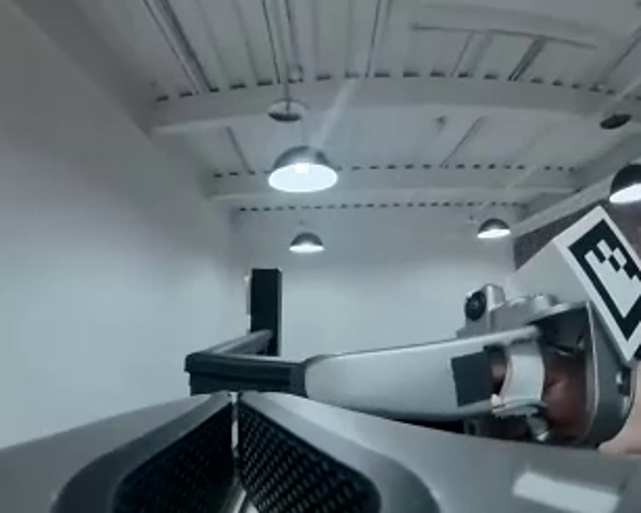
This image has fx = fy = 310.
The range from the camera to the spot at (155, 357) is 2.88m.
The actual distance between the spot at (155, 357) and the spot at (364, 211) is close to 4.82m.
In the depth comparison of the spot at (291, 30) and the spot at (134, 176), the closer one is the spot at (291, 30).
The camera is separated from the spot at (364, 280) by 6.27m.
